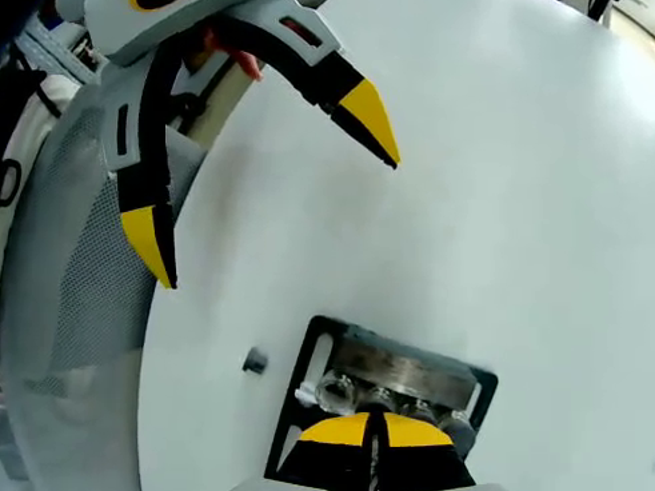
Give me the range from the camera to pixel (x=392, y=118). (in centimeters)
Approx. 22.3 cm.

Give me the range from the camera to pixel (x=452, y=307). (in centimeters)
Approx. 17.5 cm.

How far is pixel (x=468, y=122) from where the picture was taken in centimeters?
Approx. 20.8 cm.

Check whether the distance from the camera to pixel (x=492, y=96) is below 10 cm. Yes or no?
No.

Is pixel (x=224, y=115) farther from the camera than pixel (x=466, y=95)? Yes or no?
Yes.

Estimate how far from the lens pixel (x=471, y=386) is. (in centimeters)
Approx. 12.4 cm.

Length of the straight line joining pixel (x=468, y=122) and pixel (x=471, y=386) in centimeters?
Approx. 20.9 cm.

